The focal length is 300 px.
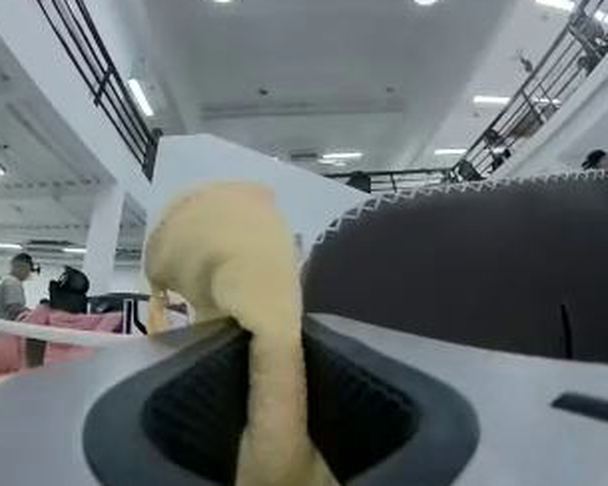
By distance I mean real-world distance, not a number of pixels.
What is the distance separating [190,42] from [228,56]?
85.6 cm

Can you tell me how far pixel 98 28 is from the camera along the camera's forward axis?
257.2cm

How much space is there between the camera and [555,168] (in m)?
3.73

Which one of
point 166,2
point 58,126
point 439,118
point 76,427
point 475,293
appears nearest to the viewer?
point 76,427

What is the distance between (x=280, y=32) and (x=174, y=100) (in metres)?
2.51

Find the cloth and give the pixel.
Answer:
(238, 275)

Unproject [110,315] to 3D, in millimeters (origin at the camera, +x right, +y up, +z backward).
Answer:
(-1102, -468, -1579)

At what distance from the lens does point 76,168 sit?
307.0 cm

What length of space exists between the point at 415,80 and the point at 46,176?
25.044 feet

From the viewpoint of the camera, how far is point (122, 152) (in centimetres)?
298.6

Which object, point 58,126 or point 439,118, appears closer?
point 58,126

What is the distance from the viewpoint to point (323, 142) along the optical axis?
8.66 meters

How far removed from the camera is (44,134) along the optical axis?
7.715ft

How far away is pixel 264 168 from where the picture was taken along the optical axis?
4135mm

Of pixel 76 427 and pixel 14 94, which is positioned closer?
pixel 76 427

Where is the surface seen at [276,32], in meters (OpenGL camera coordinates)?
(-0.488, 4.052, -4.892)

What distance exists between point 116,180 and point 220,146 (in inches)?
67.24

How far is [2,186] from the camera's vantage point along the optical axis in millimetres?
3138
